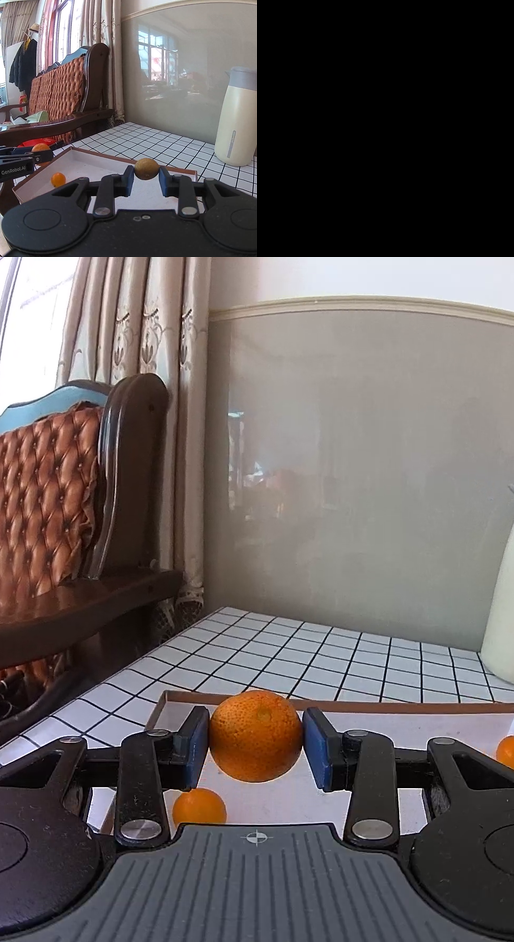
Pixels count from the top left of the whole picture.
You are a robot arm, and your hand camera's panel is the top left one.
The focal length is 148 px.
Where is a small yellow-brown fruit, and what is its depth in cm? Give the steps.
Location: (146, 169)
Opposite edges: (143, 180), (149, 158)
Size in the image = sqrt((149 - 143)^2 + (180 - 158)^2) = 23 px
True size: about 2.2 cm
Distance = focal length * true size / size in the image = 148 * 2.2 / 23 = 14.2 cm
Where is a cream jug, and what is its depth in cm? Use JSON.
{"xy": [241, 118], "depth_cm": 31.8}
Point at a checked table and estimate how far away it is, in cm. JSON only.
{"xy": [170, 142], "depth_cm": 51.2}
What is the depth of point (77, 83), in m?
0.631
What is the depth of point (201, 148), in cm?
47.0
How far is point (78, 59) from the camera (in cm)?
63.9
